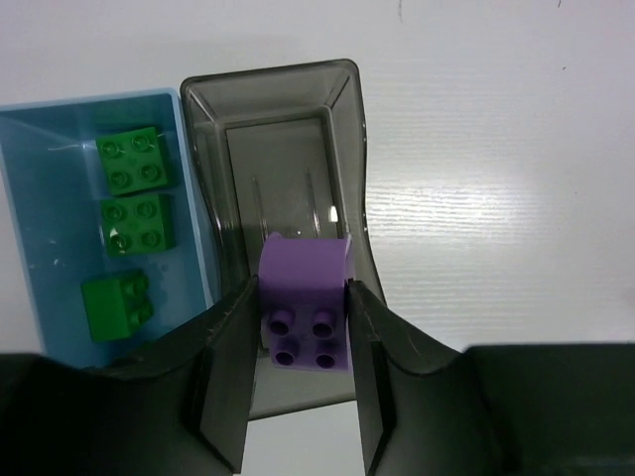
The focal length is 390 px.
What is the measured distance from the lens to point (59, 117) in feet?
0.566

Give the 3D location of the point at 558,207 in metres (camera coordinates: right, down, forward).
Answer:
(0.160, -0.021, 0.260)

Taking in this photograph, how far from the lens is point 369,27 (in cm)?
23.8

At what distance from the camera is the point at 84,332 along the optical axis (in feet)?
0.644

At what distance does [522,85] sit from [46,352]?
0.303 m

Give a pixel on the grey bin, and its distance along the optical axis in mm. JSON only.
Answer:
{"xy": [283, 159], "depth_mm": 238}

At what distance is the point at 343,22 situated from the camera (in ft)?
0.774

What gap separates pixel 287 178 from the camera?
0.239 m

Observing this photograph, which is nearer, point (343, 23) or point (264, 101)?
point (264, 101)

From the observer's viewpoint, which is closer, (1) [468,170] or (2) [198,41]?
(2) [198,41]

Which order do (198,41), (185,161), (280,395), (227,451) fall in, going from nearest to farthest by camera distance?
(227,451), (185,161), (280,395), (198,41)

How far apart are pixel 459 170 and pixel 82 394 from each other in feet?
0.808

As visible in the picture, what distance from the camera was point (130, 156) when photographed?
208 mm

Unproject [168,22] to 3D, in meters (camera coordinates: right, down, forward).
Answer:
(-0.090, -0.127, 0.225)

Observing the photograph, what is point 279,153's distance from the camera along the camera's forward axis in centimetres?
23.7

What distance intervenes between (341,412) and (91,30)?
0.278m

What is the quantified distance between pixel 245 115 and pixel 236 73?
0.058 m

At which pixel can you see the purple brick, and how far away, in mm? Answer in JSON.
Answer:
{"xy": [304, 307], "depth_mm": 135}

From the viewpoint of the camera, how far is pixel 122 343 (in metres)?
0.228
